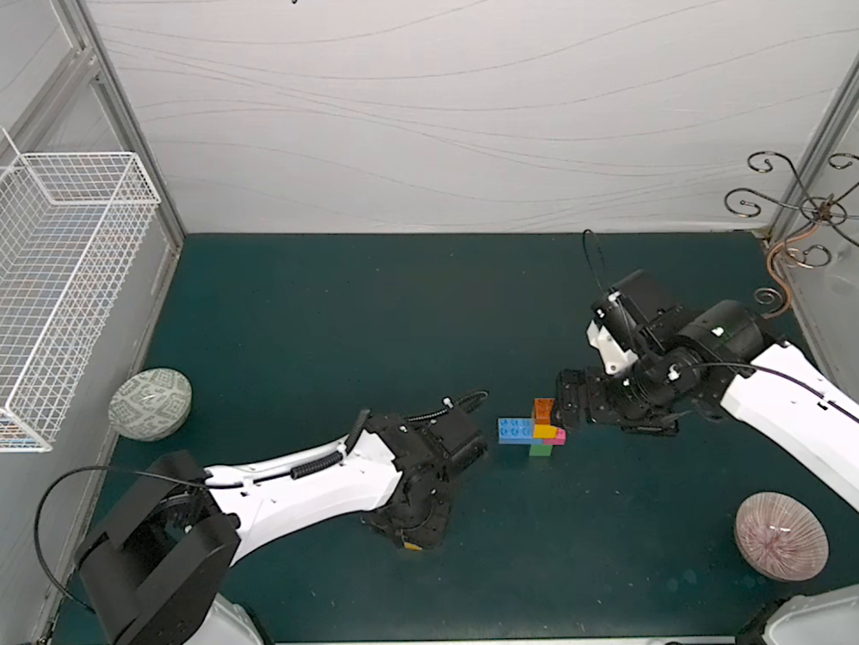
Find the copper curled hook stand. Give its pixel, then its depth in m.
(836, 206), 0.829 m
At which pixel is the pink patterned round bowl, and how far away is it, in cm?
(778, 535), 85.0 cm
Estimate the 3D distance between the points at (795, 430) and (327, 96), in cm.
85.2
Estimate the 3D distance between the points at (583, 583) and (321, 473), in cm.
47.3
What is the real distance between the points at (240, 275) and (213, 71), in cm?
37.0
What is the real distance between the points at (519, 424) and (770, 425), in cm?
44.3
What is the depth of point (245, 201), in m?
1.200
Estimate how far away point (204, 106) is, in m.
1.044
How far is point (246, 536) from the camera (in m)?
0.457
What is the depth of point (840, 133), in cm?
106.7
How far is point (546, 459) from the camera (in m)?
0.936
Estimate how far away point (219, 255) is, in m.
1.203
